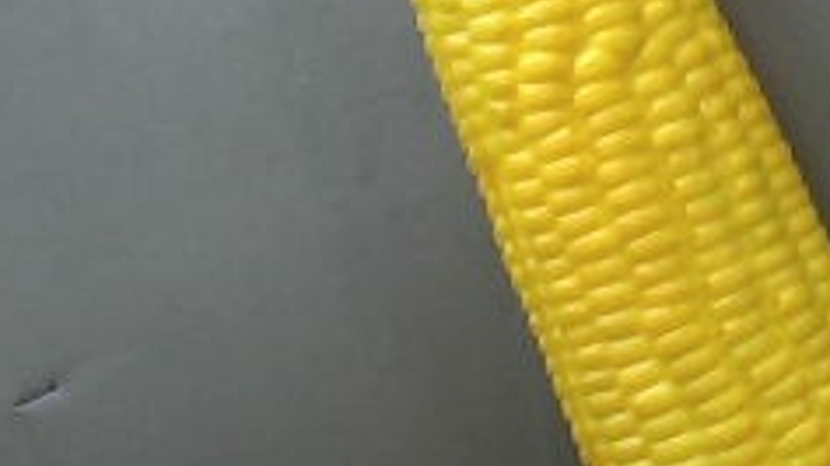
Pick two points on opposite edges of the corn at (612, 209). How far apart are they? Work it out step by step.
True size ≈ 4.6 cm
Opposite edges: (500, 255), (783, 141)
Size in the image = √((783 - 500)² + (255 - 141)²) = 305 px
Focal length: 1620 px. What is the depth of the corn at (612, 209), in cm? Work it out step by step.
Depth = focal length · true size / size in the image = 1620 · 4.6 / 305 = 24.4 cm
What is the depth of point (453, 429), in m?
0.288
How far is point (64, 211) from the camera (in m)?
0.289
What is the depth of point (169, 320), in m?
0.290
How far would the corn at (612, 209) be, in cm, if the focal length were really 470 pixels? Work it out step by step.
Depth = focal length · true size / size in the image = 470 · 4.6 / 305 = 7.1 cm
